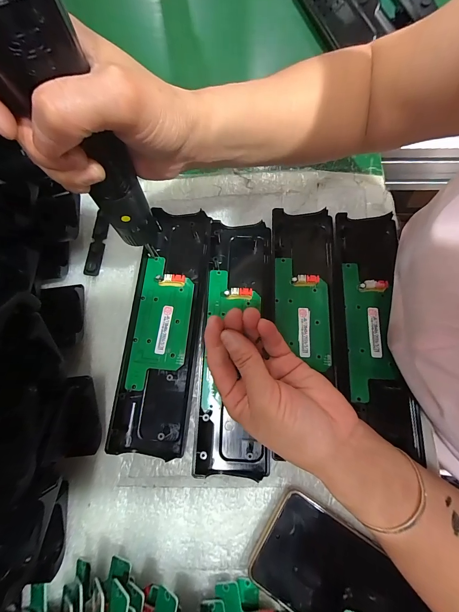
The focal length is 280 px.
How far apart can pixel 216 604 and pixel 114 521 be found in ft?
0.35

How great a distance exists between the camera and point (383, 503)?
178mm

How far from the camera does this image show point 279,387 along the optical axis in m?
0.18

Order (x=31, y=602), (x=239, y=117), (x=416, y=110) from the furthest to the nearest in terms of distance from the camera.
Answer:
(x=31, y=602), (x=416, y=110), (x=239, y=117)

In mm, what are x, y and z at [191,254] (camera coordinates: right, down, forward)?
(-43, -58, 309)

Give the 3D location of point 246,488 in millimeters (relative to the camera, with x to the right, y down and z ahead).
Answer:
(16, 166, 251)

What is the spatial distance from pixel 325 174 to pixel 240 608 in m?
0.43

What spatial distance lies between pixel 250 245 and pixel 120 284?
151 millimetres

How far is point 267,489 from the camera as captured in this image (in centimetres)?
25.0

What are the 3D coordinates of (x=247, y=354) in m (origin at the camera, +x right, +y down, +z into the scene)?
(0.013, 0.034, 0.190)

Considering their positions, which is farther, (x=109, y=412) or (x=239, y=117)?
(x=109, y=412)

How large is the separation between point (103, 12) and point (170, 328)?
37.64 inches

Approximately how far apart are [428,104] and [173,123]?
0.614 feet

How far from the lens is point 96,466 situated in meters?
0.26

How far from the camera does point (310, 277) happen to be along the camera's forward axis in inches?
11.15

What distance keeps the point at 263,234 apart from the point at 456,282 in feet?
0.64

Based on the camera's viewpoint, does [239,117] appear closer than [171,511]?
Yes

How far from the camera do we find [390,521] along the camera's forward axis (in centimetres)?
17.8

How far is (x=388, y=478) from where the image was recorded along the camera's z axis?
7.04 inches

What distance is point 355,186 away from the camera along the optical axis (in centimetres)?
32.9

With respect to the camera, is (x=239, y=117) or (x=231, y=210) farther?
(x=231, y=210)

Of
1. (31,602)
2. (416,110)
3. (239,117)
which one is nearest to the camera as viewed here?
(239,117)

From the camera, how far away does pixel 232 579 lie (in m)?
0.23
